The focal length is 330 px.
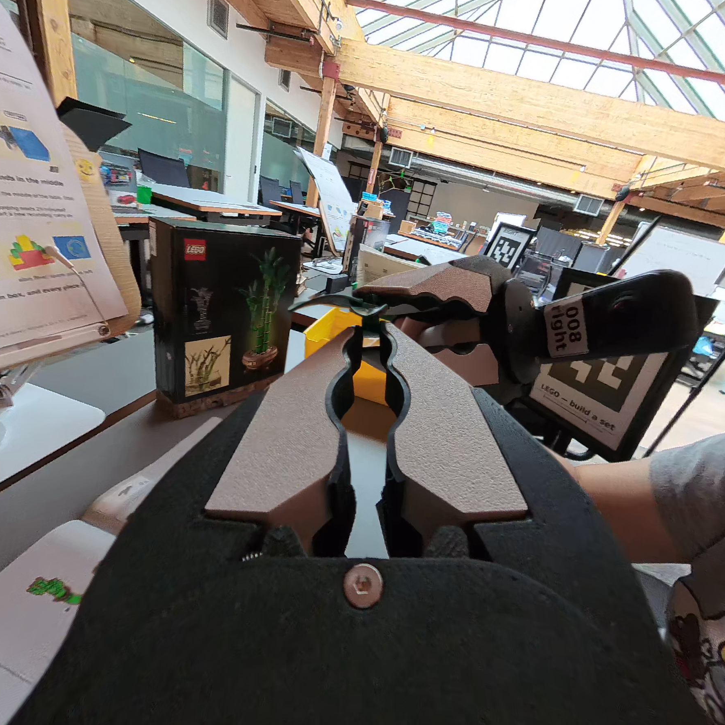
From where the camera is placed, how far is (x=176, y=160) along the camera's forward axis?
10.379 feet

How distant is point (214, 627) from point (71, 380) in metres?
0.612

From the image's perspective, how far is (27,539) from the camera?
306 millimetres

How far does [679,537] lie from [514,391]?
27.4cm

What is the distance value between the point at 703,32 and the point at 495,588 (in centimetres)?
774.0

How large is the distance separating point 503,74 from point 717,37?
9.029ft

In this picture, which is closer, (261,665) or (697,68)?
(261,665)

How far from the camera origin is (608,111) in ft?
15.044

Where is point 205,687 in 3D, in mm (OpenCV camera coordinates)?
(-19, 40, 42)

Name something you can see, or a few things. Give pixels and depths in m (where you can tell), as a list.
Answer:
- stand [32,219]: 0.331 m
- dark green leaf [320,302]: 0.132 m
- yellow bin [365,374]
- marker sign [596,389]: 0.604 m
- black set box [223,316]: 0.461 m

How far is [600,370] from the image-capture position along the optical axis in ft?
1.953

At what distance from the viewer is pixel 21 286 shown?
1.057ft

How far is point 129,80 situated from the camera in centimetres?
390.5

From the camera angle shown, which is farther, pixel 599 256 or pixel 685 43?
pixel 685 43

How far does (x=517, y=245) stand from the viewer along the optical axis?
1.659 metres

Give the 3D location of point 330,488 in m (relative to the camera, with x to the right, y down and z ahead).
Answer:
(-0.006, 0.027, 0.071)

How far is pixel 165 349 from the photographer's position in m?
0.445

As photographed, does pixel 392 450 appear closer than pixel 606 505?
Yes
